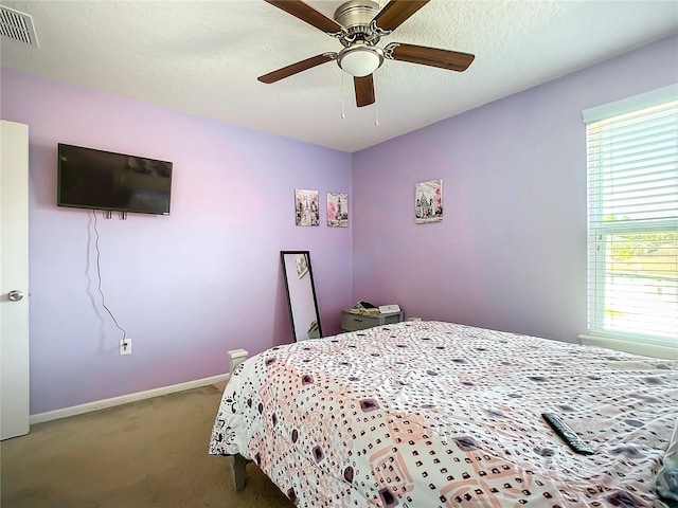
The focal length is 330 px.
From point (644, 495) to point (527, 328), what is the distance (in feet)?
6.74

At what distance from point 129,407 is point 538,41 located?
3.83m

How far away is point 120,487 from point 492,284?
2.83m

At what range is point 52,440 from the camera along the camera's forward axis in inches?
83.5

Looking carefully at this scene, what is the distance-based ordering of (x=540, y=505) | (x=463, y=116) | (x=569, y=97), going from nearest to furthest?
1. (x=540, y=505)
2. (x=569, y=97)
3. (x=463, y=116)

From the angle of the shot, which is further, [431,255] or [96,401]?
[431,255]

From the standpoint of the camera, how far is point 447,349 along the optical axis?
1803mm

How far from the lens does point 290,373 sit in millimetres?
1429

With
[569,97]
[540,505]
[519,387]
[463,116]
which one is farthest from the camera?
[463,116]

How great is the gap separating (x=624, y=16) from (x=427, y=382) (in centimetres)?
218

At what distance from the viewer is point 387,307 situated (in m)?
3.50

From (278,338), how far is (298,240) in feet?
3.58

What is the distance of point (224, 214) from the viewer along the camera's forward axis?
3203 millimetres

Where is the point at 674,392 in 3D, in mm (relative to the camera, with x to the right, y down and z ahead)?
(1267, 522, 1242)

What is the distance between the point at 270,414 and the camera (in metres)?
1.40

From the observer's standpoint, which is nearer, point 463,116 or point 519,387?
point 519,387

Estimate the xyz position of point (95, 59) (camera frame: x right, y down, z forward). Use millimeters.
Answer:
(-1579, -1262, 2135)

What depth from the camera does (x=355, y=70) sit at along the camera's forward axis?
5.65 ft

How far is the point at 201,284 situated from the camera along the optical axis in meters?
3.07

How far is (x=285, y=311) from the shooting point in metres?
3.60

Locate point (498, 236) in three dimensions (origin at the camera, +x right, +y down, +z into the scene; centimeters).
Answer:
(134, -15, 276)

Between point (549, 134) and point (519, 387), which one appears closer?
point (519, 387)

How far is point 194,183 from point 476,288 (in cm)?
273
